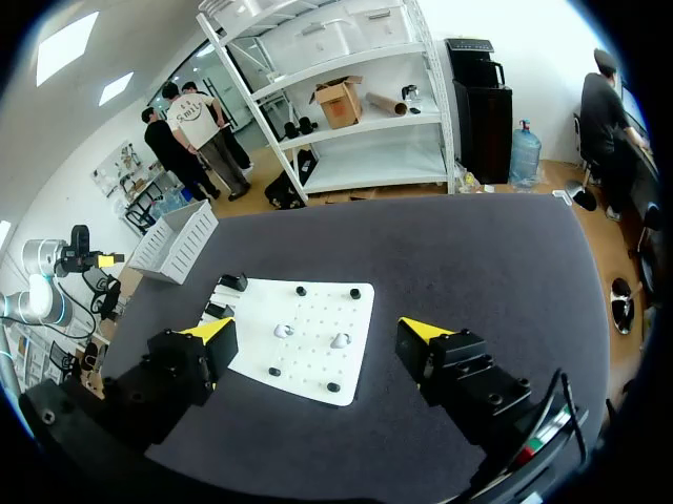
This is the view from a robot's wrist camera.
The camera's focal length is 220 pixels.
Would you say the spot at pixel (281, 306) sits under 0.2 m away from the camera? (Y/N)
N

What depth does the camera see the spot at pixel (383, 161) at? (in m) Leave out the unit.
1.571

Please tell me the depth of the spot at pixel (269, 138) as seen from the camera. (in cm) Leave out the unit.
138.0

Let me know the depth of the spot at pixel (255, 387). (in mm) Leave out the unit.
246

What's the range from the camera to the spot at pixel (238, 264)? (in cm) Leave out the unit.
42.9

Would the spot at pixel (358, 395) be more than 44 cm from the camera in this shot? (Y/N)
N

